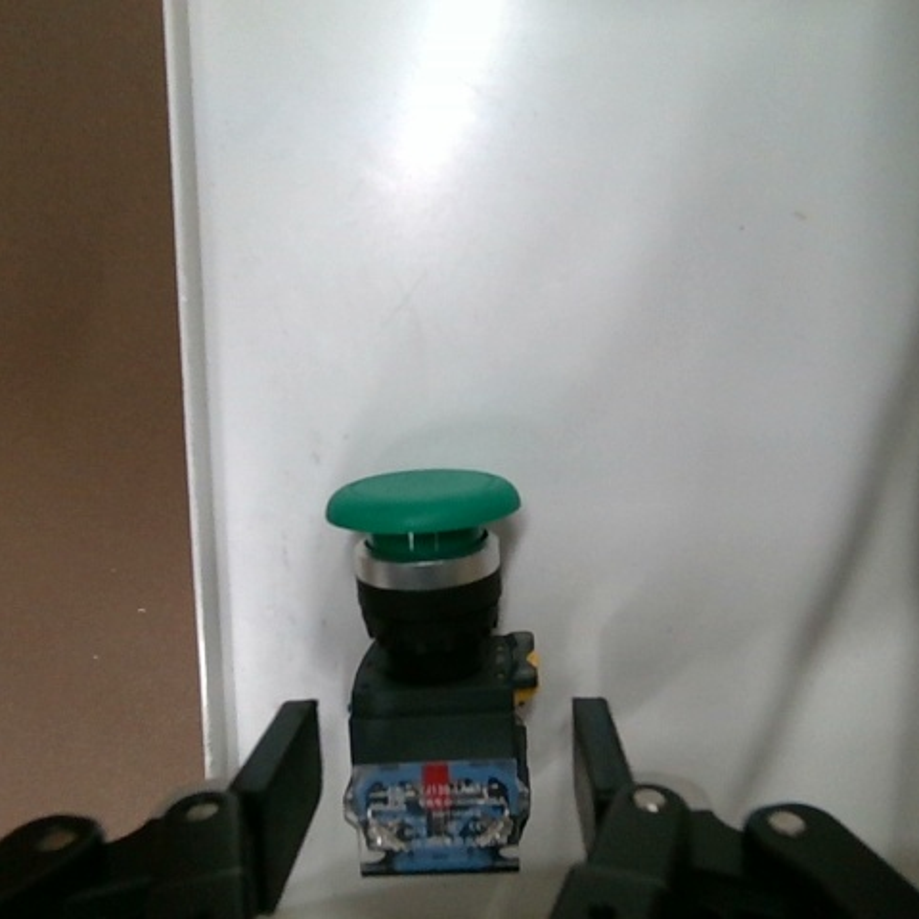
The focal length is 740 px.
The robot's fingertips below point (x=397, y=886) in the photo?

No.

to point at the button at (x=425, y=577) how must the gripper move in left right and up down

2 mm left; 41 mm up.

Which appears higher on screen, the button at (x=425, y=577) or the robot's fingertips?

The button at (x=425, y=577).

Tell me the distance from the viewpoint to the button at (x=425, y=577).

139 mm.

